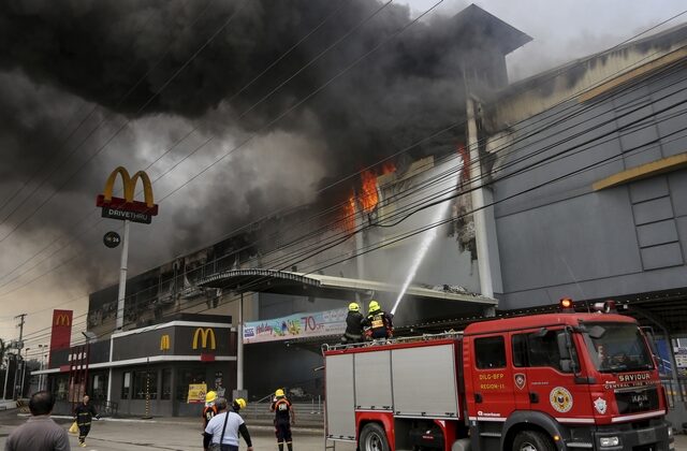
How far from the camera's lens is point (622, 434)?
24.0 feet

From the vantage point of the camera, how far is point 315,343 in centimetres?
2770

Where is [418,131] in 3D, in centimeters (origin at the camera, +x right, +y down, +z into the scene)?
(317, -399, 2364)

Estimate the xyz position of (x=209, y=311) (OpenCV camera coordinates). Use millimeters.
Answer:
(-10908, 7053, 45469)

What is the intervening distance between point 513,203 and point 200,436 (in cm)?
1609

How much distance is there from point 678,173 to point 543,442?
613 inches

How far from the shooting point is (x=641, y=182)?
67.4 ft

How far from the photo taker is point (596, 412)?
7.35 m

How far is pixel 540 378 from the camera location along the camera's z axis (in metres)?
8.05

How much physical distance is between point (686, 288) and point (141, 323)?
34.2 meters

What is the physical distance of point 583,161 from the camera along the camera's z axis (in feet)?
73.4

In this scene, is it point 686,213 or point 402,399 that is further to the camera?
point 686,213

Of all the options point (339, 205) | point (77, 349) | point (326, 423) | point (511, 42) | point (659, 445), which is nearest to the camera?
point (659, 445)

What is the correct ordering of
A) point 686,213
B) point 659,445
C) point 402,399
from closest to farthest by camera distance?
point 659,445, point 402,399, point 686,213

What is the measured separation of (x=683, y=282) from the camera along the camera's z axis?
63.5 ft

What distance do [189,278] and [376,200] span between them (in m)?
28.0

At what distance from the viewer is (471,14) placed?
22.8m

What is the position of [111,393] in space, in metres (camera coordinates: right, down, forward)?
(-15.81, 11.43, 37.91)

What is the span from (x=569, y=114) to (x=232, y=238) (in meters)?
29.3

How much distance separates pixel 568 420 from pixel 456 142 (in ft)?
65.1

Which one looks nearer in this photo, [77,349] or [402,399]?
[402,399]

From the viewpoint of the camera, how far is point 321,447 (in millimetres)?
14547
